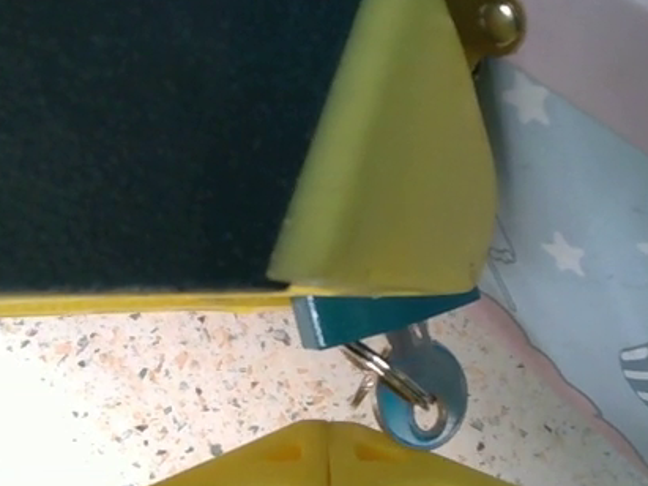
Estimate how far from the lens the key at column 421, row 396 is.
A) 0.046 metres
B) 0.084 metres
C) 0.025 metres
B
Of the two, the padlock at column 372, row 313 and the surface at column 207, row 232, which is closest to the camera?
A) the padlock at column 372, row 313
B) the surface at column 207, row 232
B
How long would a straight line from the padlock at column 372, row 313 to the key at column 421, row 396 be?
0.019 metres
closer one? the surface at column 62, row 439 / the surface at column 494, row 14
A) the surface at column 62, row 439
B) the surface at column 494, row 14
B
